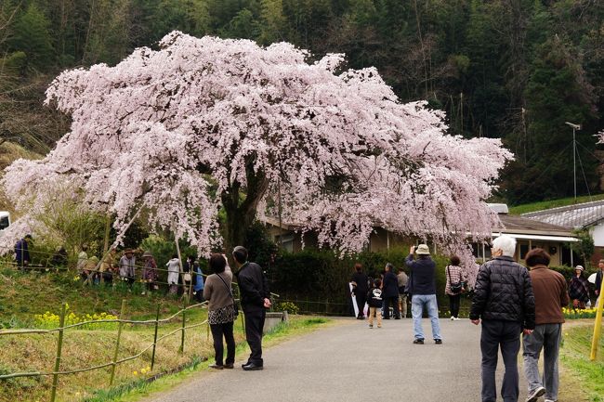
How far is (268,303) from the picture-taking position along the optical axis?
1132cm

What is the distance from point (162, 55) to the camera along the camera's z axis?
79.9ft

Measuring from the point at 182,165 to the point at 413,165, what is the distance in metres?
6.75

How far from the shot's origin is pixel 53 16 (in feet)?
213

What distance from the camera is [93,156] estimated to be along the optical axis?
25094 millimetres

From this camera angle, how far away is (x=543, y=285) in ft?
29.3

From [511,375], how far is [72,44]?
59651 mm

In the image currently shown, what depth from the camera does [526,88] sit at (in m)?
57.2

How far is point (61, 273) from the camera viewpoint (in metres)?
23.4

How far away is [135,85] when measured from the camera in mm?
24531

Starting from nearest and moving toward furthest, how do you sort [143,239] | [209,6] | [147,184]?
[147,184] < [143,239] < [209,6]

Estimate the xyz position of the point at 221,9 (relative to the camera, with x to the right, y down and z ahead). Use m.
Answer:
(-6.89, -16.41, 74.94)

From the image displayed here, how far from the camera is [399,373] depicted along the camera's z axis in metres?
10.8

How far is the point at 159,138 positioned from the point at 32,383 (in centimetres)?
1143

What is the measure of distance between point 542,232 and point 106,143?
21.9 m

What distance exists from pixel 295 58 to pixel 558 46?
35417 millimetres

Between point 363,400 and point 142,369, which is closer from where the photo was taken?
point 363,400

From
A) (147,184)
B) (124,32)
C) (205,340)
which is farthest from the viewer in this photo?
(124,32)

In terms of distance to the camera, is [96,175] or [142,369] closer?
[142,369]

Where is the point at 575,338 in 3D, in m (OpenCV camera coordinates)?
(5.69, 2.86, 18.17)

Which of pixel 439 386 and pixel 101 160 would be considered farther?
pixel 101 160

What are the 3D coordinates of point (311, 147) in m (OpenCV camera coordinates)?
(0.26, -1.44, 23.31)

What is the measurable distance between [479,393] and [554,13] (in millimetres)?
59065
